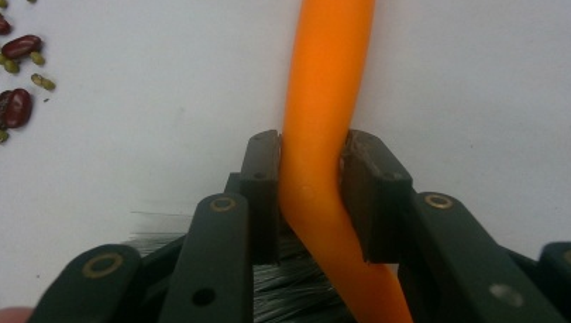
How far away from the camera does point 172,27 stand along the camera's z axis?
0.124m

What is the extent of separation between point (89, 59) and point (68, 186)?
0.053 metres

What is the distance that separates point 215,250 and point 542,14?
13.4 centimetres

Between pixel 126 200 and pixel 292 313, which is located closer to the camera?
pixel 292 313

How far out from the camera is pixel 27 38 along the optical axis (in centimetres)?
12.7

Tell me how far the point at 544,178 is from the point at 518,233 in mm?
21

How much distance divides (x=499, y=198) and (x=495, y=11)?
0.220 ft

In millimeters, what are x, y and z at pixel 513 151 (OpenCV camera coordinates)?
(78, -3, 102)

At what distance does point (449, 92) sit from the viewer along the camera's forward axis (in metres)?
0.107

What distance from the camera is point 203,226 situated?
6.3 cm

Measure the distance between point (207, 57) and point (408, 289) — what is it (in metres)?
0.105

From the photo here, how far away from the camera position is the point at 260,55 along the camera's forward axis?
118mm

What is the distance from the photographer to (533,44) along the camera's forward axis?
106 millimetres

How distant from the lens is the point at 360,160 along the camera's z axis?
78mm

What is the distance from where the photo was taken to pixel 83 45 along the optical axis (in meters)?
0.128

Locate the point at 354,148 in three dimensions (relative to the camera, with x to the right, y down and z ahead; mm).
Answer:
(19, -3, 84)

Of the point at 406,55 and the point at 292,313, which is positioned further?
the point at 406,55

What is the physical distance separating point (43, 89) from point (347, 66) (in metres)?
0.124

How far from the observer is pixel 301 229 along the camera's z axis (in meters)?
0.084

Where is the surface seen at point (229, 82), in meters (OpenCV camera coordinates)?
(-0.022, -0.030, 0.118)

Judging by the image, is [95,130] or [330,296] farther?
[95,130]
